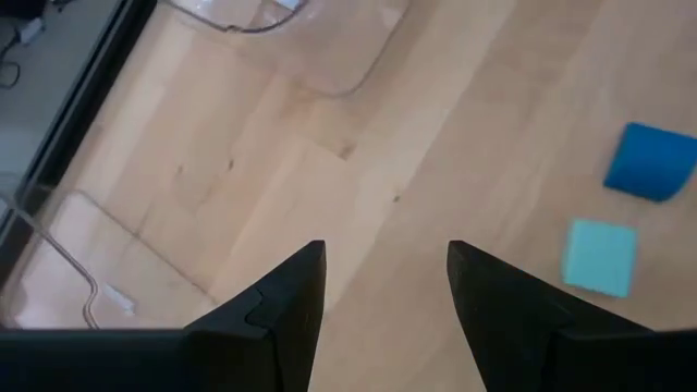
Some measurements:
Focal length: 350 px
Which one is farther, camera-wise: the spot at pixel <473, 252> or the spot at pixel <383, 298>? spot at pixel <383, 298>
Work out how far the spot at pixel <600, 107> is from the camera's viewpoint. Answer in millimetres. Leave out the unit. 207
How far off is the spot at pixel <578, 44> from whoever took this picture (millimetres)? Leave out the unit. 215
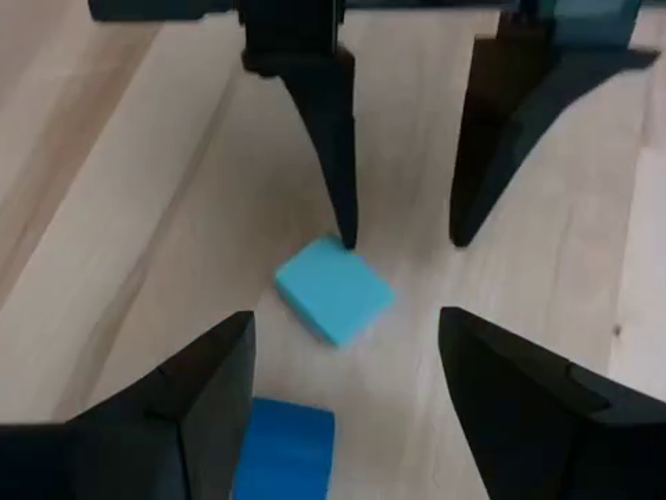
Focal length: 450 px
Which one is farther, camera-wise: the spot at pixel <6, 321> or the spot at pixel <429, 121>? spot at pixel <429, 121>
Work out how far the spot at pixel <222, 275> is from the camera's viewpoint. Answer in millimetres. Leave out the unit. 182
How far off is the spot at pixel <609, 64> from whoever took this picture (millimetres)? Leave out the unit. 126
